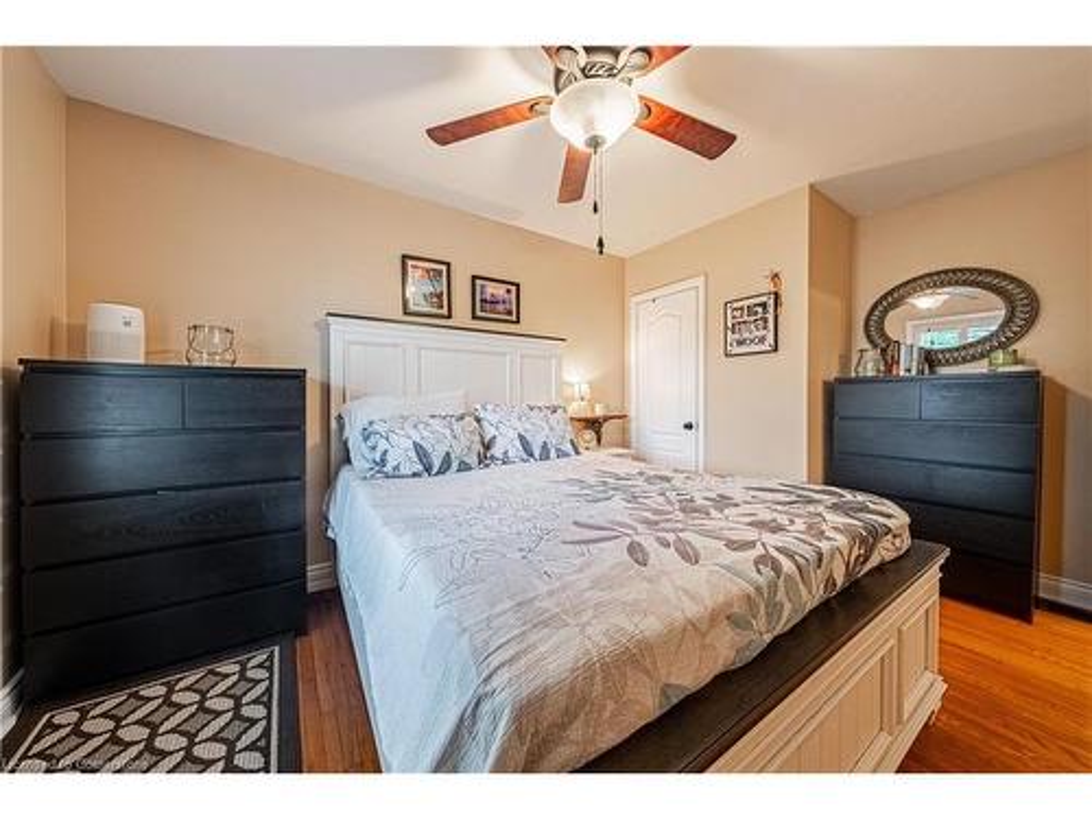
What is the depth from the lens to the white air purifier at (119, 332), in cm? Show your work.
Opposite edges: (115, 302), (115, 361)
Real size across the line of sight ≈ 24.2 cm
Size in pixels = 361 - 302 = 59 px
Focal length ≈ 420 px
Distance from the camera = focal length * real size / size in pixels = 420 * 24.2 / 59 = 172.3 cm
